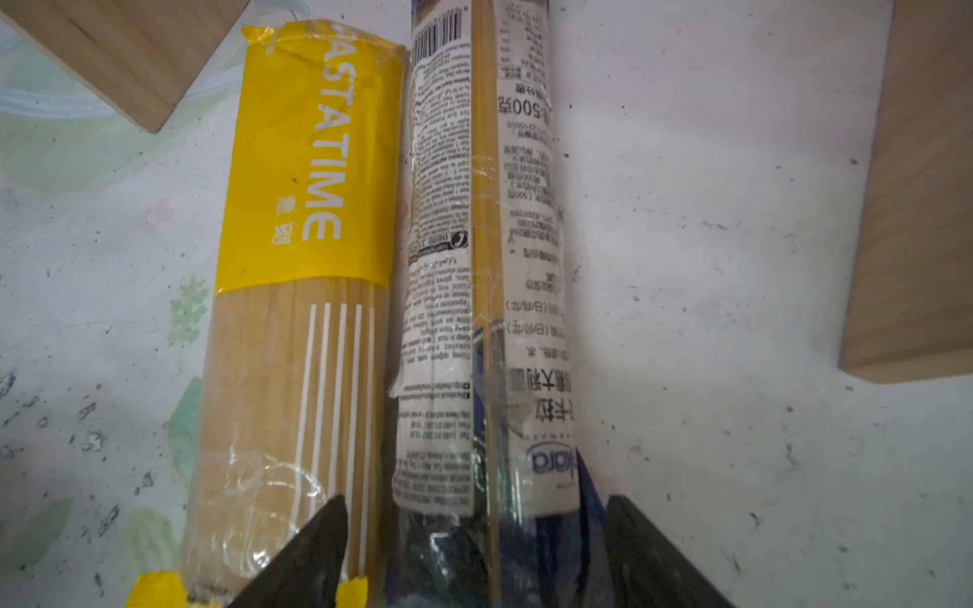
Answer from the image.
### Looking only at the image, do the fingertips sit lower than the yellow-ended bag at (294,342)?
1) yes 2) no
1) yes

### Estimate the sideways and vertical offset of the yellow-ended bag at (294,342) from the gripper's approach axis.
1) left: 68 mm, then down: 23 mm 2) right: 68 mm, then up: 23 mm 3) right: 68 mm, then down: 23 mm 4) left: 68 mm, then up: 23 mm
4) left: 68 mm, then up: 23 mm

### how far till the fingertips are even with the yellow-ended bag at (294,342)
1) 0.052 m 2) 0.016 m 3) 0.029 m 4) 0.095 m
1) 0.052 m

